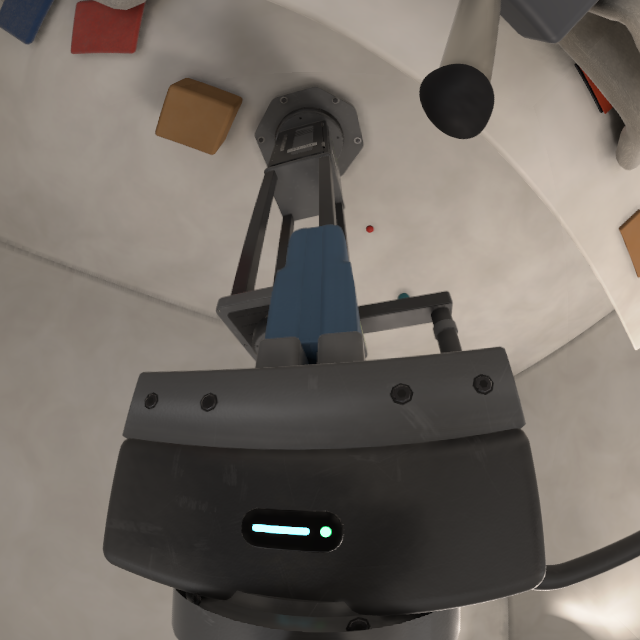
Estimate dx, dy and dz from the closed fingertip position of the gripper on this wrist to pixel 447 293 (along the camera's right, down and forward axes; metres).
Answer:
(0.195, -0.017, 0.331)

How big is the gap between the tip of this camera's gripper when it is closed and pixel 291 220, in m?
0.703

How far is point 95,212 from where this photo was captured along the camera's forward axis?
1.227 meters

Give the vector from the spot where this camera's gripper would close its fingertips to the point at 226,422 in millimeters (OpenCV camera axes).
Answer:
(-22, 46, -64)

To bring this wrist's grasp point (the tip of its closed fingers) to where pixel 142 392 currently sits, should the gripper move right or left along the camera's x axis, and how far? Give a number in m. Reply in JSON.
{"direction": "left", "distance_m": 0.049}

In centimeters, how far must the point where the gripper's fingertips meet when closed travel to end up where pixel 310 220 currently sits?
129.4

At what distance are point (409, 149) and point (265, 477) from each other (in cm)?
128.3

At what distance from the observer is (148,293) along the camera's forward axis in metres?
1.703

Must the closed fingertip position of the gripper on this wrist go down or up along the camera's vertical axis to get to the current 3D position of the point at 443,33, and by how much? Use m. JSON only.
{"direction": "up", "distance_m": 0.354}

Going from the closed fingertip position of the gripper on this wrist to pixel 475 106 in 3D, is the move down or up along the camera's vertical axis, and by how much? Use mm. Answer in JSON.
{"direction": "up", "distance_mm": 63}

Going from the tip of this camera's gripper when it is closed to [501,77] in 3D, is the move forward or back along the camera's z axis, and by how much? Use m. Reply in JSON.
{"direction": "forward", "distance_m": 0.178}

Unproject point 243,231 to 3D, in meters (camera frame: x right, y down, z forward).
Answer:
(-0.353, -0.409, 1.391)

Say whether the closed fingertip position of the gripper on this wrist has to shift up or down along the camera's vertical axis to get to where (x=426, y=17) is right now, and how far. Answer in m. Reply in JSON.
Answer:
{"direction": "up", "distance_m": 0.365}

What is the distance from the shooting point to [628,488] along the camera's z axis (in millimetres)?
1260

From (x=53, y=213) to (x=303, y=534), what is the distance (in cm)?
190.8

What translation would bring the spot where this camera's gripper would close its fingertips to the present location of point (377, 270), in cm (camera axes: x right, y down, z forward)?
(29.4, -23.1, 146.4)

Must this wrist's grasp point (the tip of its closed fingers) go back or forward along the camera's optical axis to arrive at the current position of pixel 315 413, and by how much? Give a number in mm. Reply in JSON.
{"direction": "back", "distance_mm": 66}

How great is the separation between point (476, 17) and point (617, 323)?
9.500 ft

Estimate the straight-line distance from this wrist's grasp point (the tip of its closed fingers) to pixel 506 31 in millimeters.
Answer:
467

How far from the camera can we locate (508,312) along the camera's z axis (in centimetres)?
186.1
